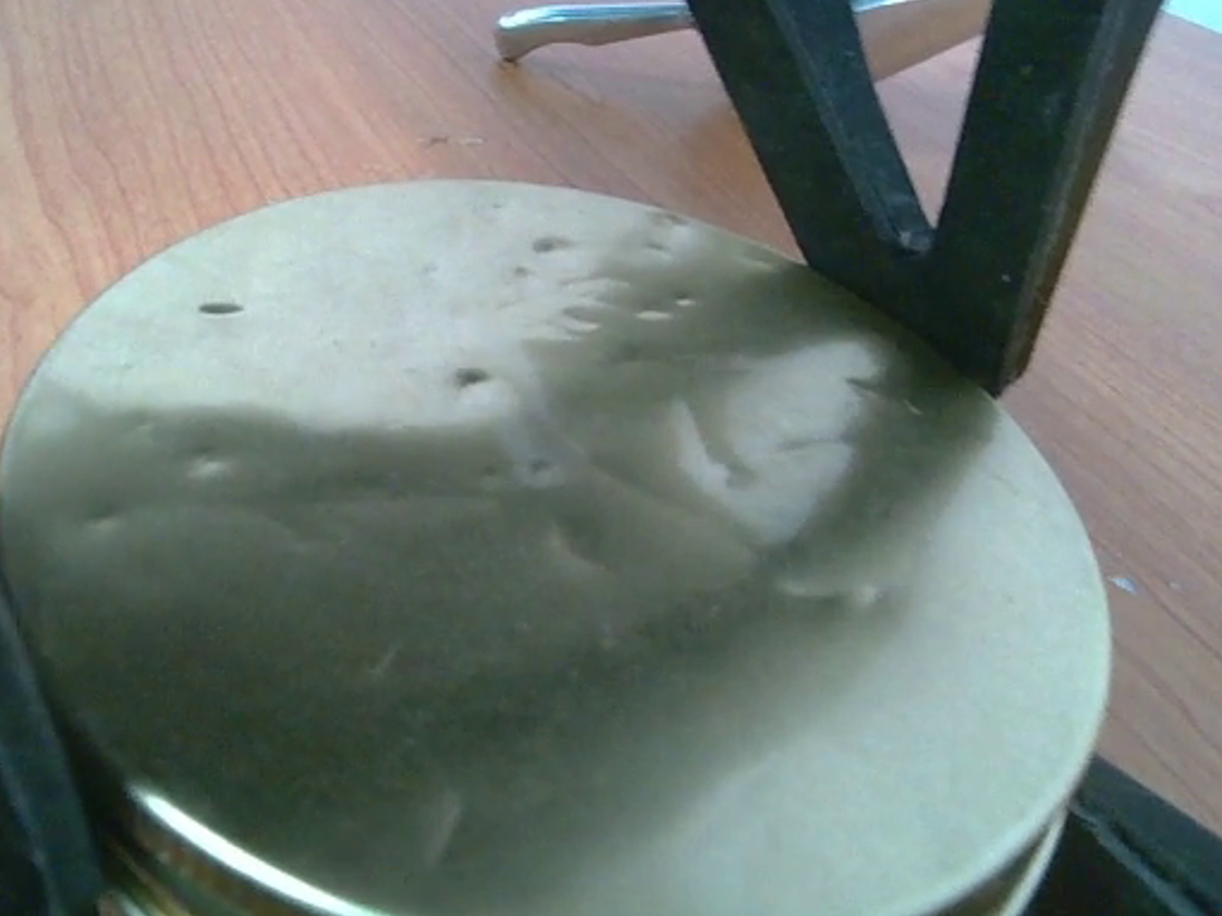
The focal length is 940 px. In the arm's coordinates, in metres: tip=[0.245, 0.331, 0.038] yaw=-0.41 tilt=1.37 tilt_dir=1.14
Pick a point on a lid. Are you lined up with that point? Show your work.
Lid: pixel (539, 603)
Where the gripper would land, going straight down: (525, 718)
Offset right in the picture ≈ -0.004 m
Offset up in the picture ≈ -0.017 m (measured parallel to the ground, though from here the point appears above the landing spot)
Picture right, in the arm's axes = (cos(yaw), sin(yaw)) = (cos(-0.41), sin(-0.41)) = (0.917, -0.399)
Picture up, in the arm's axes = (-sin(yaw), cos(yaw)) = (0.399, 0.917)
Move = offset right · picture right + offset up · picture up = -0.004 · (0.917, -0.399) + (-0.017) · (0.399, 0.917) = (-0.010, -0.014) m
New position = tip + move = (0.245, 0.331) + (-0.010, -0.014) = (0.235, 0.317) m
Distance to move = √((-0.010)² + (-0.014)²) = 0.017 m
Lined up (within 0.02 m)? 0.017 < 0.02, so yes
